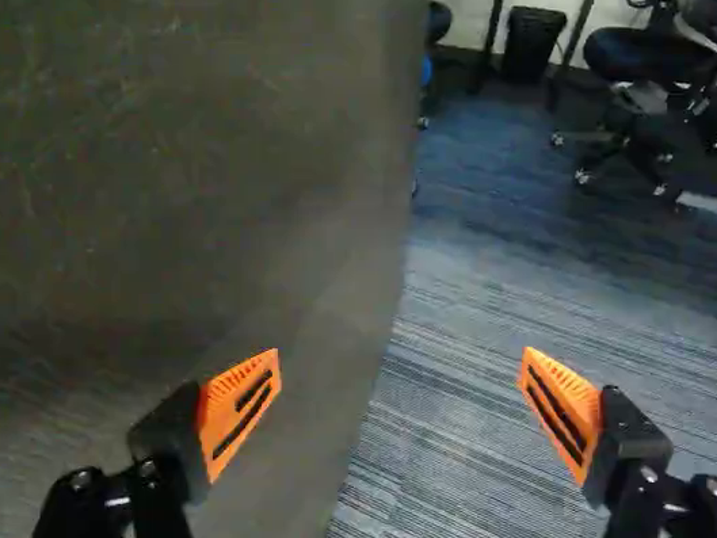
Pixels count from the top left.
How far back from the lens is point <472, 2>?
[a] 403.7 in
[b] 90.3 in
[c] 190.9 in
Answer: [b]
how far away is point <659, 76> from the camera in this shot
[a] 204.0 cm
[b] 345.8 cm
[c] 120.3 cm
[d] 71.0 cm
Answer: [c]
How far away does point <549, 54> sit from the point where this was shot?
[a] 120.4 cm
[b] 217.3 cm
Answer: [b]
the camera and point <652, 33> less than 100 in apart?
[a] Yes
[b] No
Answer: [a]
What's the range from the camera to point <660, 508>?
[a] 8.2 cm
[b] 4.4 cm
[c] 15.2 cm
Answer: [a]
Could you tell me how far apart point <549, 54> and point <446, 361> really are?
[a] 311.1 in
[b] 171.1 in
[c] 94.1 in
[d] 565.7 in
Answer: [c]
